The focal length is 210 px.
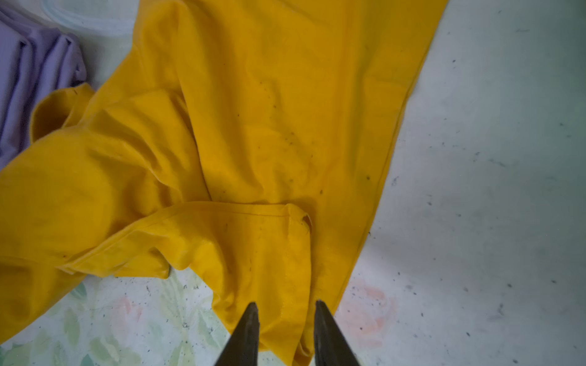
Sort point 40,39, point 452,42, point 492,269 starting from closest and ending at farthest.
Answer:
1. point 492,269
2. point 452,42
3. point 40,39

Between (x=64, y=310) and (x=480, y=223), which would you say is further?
(x=64, y=310)

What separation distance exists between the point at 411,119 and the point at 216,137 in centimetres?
15.0

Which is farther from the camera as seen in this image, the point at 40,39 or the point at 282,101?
the point at 40,39

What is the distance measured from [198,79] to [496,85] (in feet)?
0.707

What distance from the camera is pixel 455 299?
5.55 inches

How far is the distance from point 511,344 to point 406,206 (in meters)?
0.101

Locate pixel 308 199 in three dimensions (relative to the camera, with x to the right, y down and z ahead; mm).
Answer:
(12, 13, 161)

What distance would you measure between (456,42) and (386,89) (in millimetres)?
55

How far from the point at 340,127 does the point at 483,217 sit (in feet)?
0.366

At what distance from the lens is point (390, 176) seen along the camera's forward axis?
15.8cm

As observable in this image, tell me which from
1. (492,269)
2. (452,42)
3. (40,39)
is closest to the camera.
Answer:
(492,269)

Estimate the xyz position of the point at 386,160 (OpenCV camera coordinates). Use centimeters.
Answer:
(6.9, -1.5, 15.8)

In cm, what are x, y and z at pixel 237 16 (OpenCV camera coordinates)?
(-4.8, -13.4, 18.6)

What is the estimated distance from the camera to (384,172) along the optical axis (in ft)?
0.516

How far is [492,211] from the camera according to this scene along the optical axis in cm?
14.3

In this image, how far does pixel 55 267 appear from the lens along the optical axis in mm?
159

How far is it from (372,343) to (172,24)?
11.09 inches

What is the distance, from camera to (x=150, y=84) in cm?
19.3

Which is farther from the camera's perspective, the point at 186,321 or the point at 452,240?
the point at 186,321

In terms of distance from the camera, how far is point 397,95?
16.1 cm

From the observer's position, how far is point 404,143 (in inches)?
6.26

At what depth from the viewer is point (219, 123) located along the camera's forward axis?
17.1 cm
